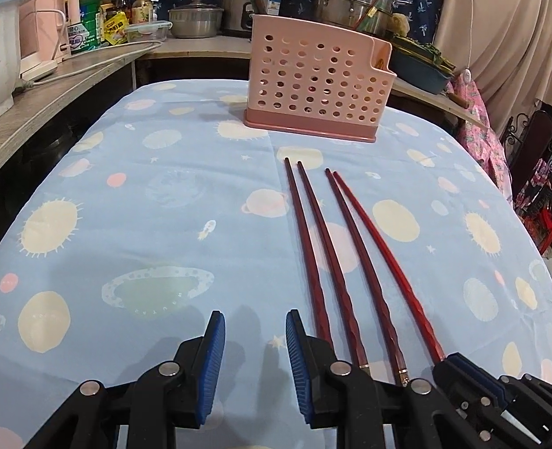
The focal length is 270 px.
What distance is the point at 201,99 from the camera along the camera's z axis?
14.66 inches

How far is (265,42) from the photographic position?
251mm

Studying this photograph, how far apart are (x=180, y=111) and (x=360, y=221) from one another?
27.6cm

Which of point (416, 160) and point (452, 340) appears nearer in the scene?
point (452, 340)

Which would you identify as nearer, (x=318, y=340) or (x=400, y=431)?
(x=400, y=431)

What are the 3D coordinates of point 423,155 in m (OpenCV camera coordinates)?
(0.227, -0.109, 0.361)

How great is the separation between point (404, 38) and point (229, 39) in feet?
1.864

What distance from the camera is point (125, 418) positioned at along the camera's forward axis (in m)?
0.056

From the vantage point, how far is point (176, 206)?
207 millimetres

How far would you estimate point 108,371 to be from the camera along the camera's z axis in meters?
0.111

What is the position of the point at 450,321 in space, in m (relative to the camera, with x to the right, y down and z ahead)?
(0.139, 0.071, 0.169)

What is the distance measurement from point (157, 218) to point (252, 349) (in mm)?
122

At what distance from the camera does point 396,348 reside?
0.147 meters

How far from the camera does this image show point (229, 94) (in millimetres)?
406

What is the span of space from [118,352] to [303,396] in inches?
4.37

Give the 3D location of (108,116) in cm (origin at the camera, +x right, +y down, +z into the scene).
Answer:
(-23.8, -16.5, 31.6)

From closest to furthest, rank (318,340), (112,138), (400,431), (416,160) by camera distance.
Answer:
(400,431) → (318,340) → (112,138) → (416,160)

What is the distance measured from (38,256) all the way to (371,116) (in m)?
0.397

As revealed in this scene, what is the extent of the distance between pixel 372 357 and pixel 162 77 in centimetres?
81.5

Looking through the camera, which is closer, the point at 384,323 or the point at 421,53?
the point at 384,323

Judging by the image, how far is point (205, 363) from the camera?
0.079 m

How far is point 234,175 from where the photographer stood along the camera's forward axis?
24.5 cm

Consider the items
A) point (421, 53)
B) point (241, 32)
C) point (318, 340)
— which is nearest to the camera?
point (318, 340)
